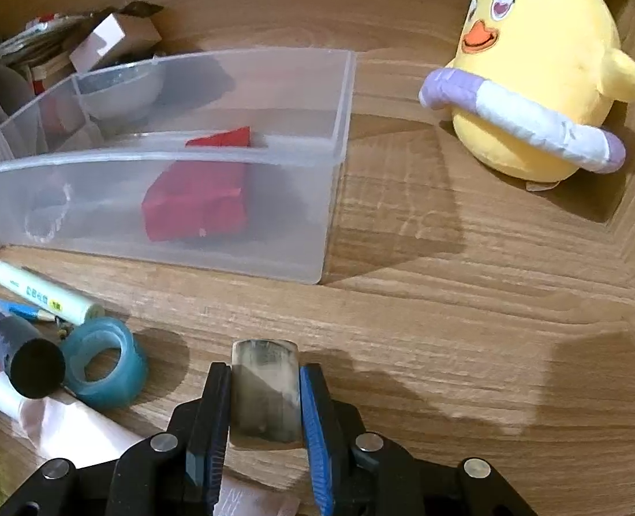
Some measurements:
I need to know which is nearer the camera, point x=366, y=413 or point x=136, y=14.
point x=366, y=413
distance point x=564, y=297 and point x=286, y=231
roughly 164 mm
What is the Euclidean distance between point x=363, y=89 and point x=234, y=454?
roughly 346 mm
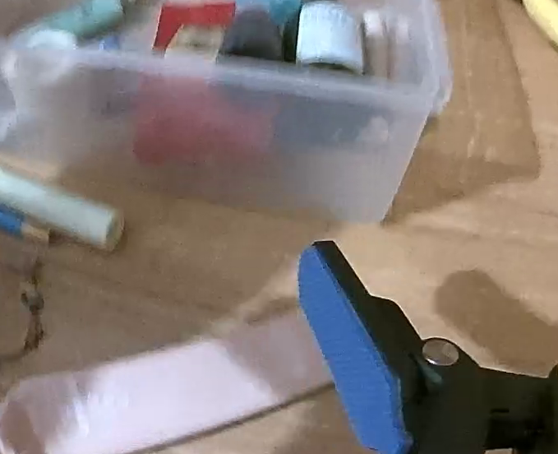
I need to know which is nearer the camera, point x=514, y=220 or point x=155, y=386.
point x=155, y=386
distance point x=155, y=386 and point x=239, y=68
roughly 102 mm
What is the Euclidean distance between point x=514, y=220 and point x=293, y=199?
roughly 100 mm
